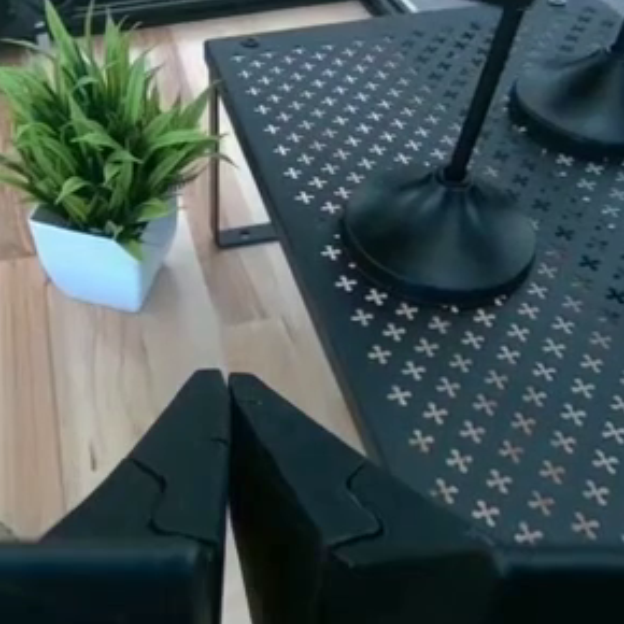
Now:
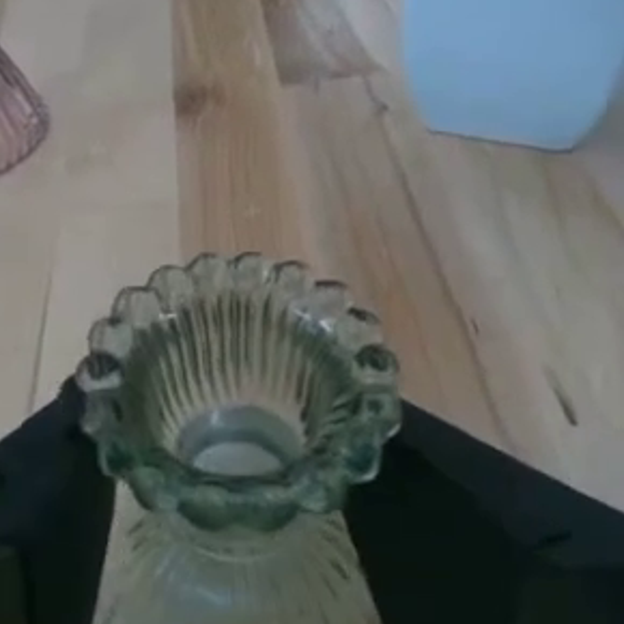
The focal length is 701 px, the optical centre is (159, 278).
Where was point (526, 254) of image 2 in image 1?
[98, 379]
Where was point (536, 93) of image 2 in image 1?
[110, 288]
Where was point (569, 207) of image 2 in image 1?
[127, 350]
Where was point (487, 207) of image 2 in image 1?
[87, 350]
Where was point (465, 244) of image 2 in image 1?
[70, 373]
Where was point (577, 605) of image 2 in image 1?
on the gripper
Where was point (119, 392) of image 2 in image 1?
moved
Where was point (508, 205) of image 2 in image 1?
[98, 348]
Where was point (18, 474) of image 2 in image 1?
on the gripper
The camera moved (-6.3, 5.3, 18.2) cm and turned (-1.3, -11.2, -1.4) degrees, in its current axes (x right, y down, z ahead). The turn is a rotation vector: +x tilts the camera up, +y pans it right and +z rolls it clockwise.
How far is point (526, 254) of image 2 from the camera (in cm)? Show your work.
Match in image 1: (98, 379)
Lens distortion: small
Without the rotation = (98, 379) rotated by (1.3, 11.2, 1.4) degrees = (233, 363)
Shift in x = 233 - 526 = -293 px
Pixels from centre = 233 - 159 = 74 px
Depth = (focal length · move right - pixels from centre · move ahead) / shift = (701 · (-6.3) - 74 · 18.2) / (-293) = (-4416.3 - 1346.8) / (-293) = -5763.1 / (-293) = 19.7 cm
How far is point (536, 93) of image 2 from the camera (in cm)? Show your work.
Match in image 1: (110, 288)
Lens distortion: small
Without the rotation = (110, 288) rotated by (1.3, 11.2, 1.4) degrees = (248, 273)
Shift in x = 248 - 536 = -288 px
Pixels from centre = 248 - 159 = 89 px
Depth = (focal length · move right - pixels from centre · move ahead) / shift = (701 · (-6.3) - 89 · 18.2) / (-288) = (-4416.3 - 1619.8) / (-288) = -6036.1 / (-288) = 21.0 cm
